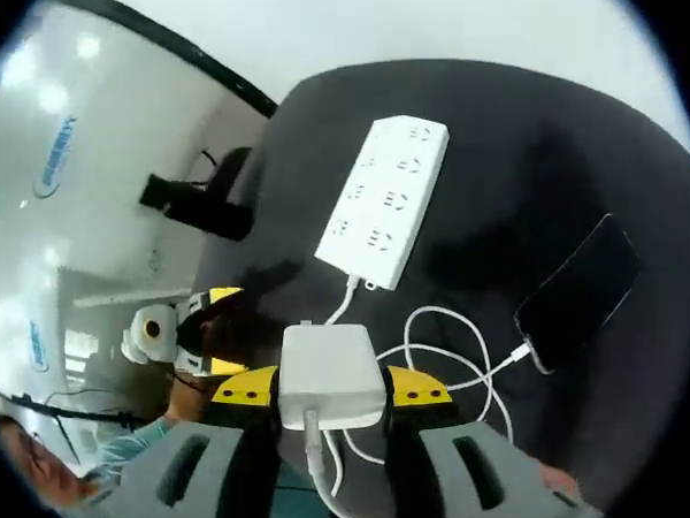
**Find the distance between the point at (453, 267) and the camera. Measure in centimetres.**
23.2 centimetres

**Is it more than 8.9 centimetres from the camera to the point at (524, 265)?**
yep

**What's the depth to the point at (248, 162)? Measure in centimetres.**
50.7 centimetres

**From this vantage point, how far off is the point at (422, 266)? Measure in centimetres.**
25.1 centimetres

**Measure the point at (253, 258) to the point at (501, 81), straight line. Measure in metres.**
0.504 metres

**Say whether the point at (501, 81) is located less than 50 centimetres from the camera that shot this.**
yep

